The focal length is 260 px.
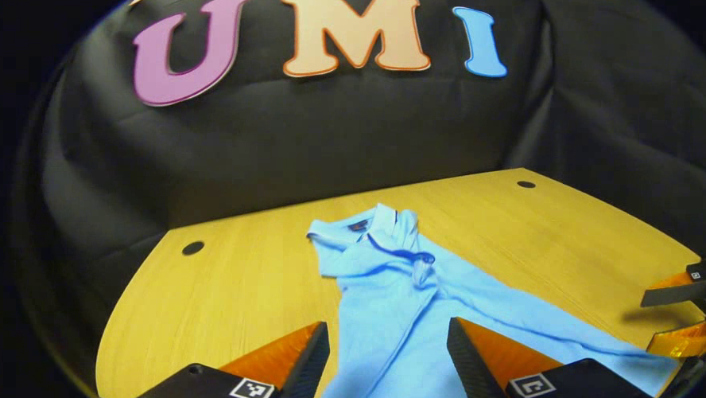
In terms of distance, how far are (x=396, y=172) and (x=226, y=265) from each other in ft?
1.416

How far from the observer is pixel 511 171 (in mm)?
646

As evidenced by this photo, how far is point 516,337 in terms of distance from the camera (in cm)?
17.8

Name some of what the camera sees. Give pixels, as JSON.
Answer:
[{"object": "collar", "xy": [373, 236]}]

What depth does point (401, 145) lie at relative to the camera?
1.868ft

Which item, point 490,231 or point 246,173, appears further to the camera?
point 246,173

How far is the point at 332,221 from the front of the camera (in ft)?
1.609

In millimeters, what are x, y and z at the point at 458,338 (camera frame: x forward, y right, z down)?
(110, 56, 86)

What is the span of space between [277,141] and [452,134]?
41.2cm

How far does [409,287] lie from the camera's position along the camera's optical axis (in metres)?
0.268

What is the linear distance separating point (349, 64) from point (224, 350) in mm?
591

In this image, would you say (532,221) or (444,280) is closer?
(444,280)

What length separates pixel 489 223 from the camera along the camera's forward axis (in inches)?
15.87

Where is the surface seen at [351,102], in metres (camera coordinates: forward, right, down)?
(0.508, -0.008, -0.234)

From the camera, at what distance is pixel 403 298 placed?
10.31 inches

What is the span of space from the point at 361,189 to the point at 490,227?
1.010 ft

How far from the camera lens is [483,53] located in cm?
49.5

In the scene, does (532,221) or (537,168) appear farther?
(537,168)
